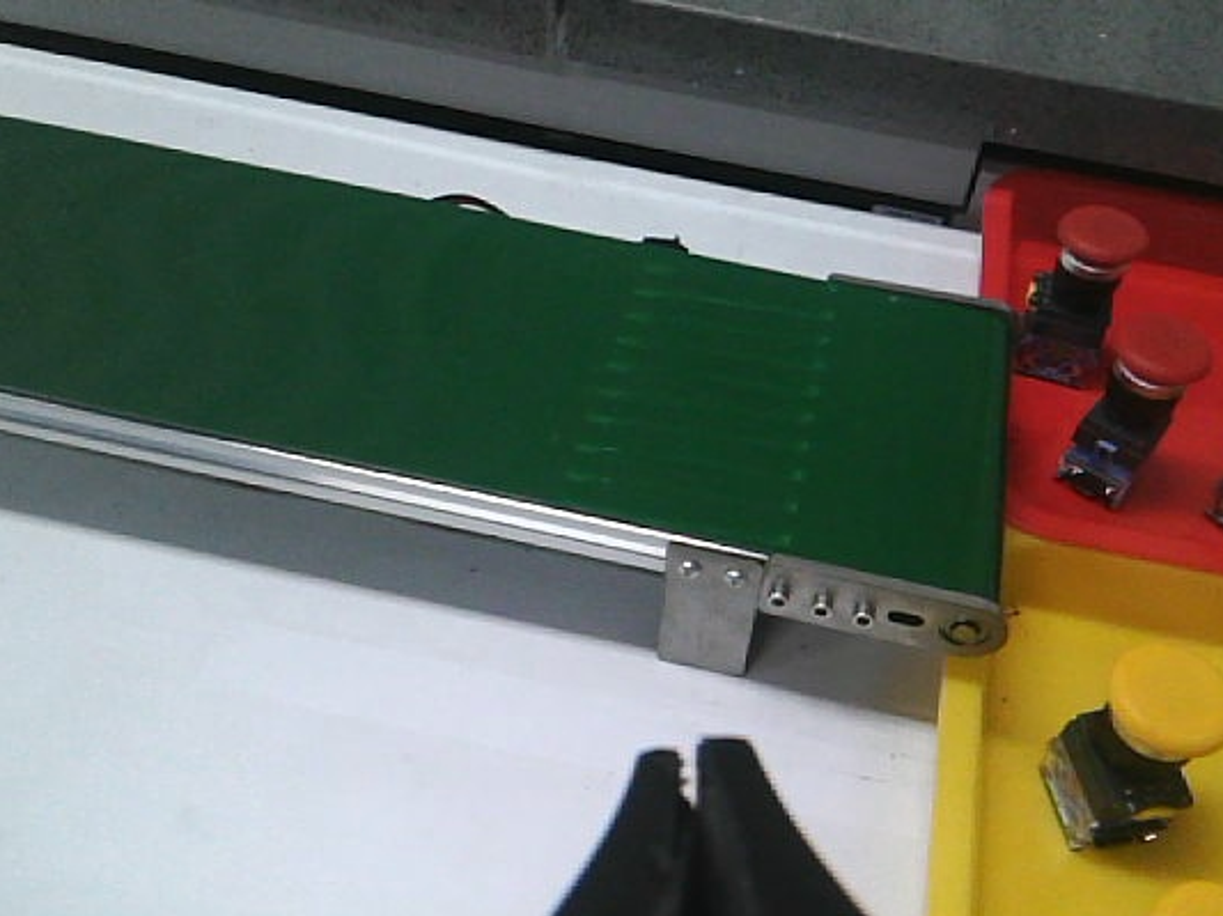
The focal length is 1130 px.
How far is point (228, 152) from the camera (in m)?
0.611
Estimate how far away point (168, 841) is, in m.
0.367
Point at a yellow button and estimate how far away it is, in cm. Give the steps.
Location: (1173, 705)
Edge pixels: (1172, 646), (1172, 758)
Span in pixels = 758 − 646 = 112 px
Actual span ≈ 3.5 cm
Distance from the camera = focal length × actual span ÷ span in pixels = 1130 × 3.5 ÷ 112 = 35.3 cm
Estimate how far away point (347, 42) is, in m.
0.617
